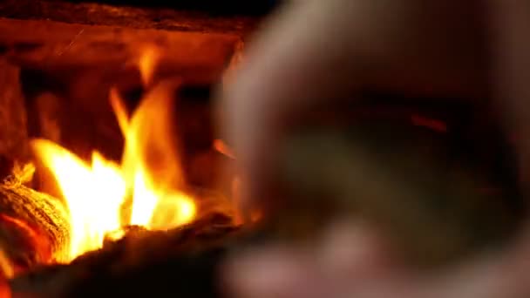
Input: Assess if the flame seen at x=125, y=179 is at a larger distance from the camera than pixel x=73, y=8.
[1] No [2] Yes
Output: 2
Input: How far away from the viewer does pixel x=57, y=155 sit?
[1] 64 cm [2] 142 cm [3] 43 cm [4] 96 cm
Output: 4
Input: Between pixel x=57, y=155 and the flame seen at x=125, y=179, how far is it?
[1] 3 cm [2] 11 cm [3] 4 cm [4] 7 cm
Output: 4
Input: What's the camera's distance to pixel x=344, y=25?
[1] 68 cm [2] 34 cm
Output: 1
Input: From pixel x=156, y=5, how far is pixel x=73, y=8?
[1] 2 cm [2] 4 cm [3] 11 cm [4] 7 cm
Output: 4
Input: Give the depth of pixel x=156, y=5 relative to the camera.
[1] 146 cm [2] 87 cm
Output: 2
